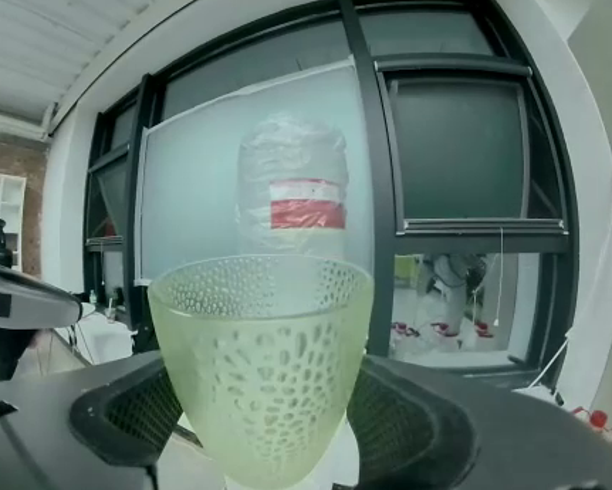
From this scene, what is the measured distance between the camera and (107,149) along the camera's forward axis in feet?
5.473

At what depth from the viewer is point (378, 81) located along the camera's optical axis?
2.912 ft

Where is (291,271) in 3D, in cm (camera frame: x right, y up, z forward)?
(-0.7, -1.3, 10.4)

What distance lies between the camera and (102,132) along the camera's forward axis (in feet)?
5.432

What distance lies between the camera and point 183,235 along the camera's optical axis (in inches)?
49.29

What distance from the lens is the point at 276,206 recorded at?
1.369 ft

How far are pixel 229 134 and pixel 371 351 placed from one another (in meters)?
1.393

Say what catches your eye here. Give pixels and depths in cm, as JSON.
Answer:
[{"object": "pale green latticed cup", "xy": [263, 362], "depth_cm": 5.0}]

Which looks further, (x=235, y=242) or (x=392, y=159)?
(x=235, y=242)

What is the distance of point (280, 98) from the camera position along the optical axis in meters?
1.087

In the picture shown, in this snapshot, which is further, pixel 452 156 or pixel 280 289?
pixel 452 156

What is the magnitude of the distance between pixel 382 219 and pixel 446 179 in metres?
0.376

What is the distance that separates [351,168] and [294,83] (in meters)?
0.622

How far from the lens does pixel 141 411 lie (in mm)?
47

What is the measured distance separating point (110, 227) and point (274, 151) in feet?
6.631

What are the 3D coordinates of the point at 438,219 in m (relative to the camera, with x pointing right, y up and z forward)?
(0.549, 0.105, 0.849)

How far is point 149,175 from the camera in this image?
1370mm

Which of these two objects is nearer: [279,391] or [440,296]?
[279,391]
